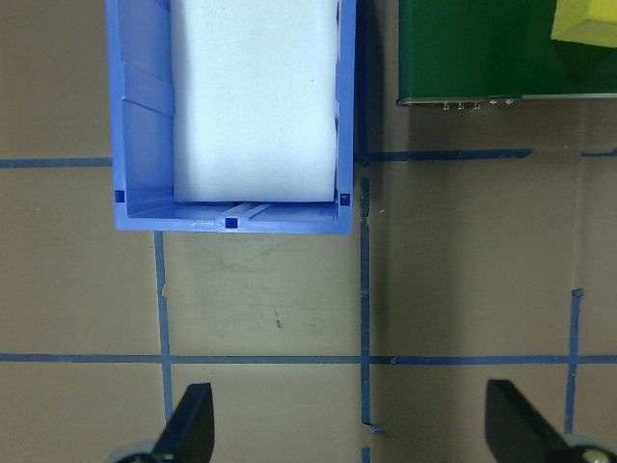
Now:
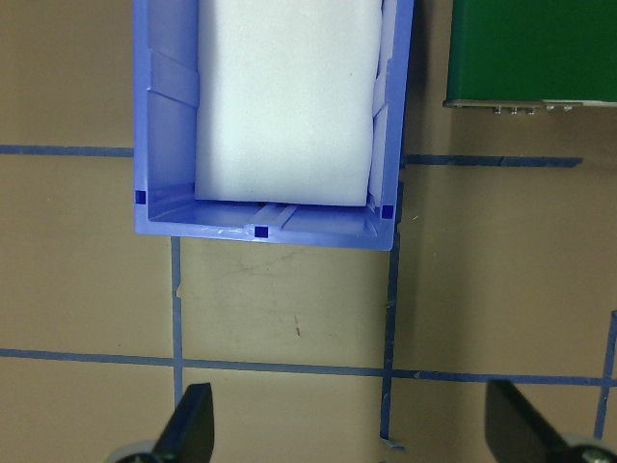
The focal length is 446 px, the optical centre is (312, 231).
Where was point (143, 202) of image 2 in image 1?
[122, 200]
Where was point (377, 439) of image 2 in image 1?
[360, 425]
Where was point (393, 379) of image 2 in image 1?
[371, 366]
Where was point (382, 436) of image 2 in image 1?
[364, 422]
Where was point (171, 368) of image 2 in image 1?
[159, 365]
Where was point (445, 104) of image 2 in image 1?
[398, 103]
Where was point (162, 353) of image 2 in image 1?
[150, 351]
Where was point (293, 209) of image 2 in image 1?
[265, 206]
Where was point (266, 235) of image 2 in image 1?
[236, 226]
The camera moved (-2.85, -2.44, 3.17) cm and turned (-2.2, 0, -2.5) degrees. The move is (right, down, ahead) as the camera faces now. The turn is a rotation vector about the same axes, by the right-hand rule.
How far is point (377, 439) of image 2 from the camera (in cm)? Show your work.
Match in image 1: (360, 425)
Lens distortion: small
Corrected for the turn = (360, 425) rotated by (2.2, 0, 2.5) degrees = (351, 407)
Shift in y = 407 − 439 = -32 px
Pixels from centre = 407 − 231 = 176 px
Depth = (focal length × move down − pixels from centre × move ahead) ÷ shift = (446 × (-2.44) − 176 × 3.17) ÷ (-32) = (-1088.24 − 557.92) ÷ (-32) = -1646.16 ÷ (-32) = 51.4 cm
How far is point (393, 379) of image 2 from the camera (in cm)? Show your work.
Match in image 1: (371, 366)
Lens distortion: small
Corrected for the turn = (371, 366) rotated by (2.2, 0, 2.5) degrees = (365, 350)
Shift in y = 350 − 379 = -29 px
Pixels from centre = 350 − 231 = 119 px
Depth = (focal length × move down − pixels from centre × move ahead) ÷ shift = (446 × (-2.44) − 119 × 3.17) ÷ (-29) = (-1088.24 − 377.23) ÷ (-29) = -1465.47 ÷ (-29) = 50.5 cm
